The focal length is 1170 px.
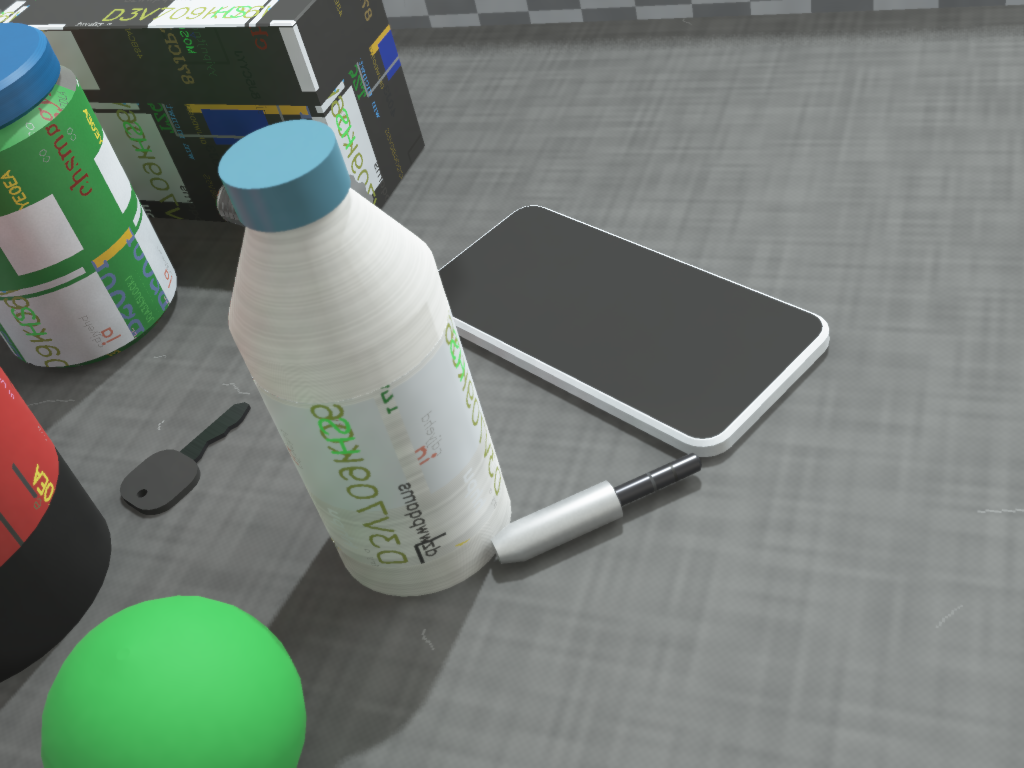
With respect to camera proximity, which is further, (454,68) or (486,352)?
(454,68)

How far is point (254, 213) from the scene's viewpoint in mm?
284

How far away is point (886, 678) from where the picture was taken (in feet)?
1.023

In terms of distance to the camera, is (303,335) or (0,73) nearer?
(303,335)

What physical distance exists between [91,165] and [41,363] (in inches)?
3.51

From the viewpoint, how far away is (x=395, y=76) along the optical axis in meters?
0.525

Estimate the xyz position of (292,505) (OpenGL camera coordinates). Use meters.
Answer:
(-0.076, -0.042, -0.404)

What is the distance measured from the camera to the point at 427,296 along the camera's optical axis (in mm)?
307

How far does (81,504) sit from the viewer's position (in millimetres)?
391

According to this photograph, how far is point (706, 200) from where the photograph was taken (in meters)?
0.481

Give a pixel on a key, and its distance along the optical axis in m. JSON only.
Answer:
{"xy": [175, 468], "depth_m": 0.425}

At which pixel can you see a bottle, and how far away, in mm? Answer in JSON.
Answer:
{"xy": [360, 366], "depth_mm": 300}

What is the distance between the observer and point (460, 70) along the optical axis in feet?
1.988

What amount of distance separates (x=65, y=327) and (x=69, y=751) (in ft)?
0.752

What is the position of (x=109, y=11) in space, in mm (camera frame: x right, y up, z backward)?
(-171, 158, -495)

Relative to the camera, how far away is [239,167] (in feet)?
0.941

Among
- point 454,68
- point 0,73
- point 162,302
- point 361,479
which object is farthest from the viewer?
point 454,68

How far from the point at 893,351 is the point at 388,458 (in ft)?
0.602

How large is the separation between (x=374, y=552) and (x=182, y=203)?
263mm
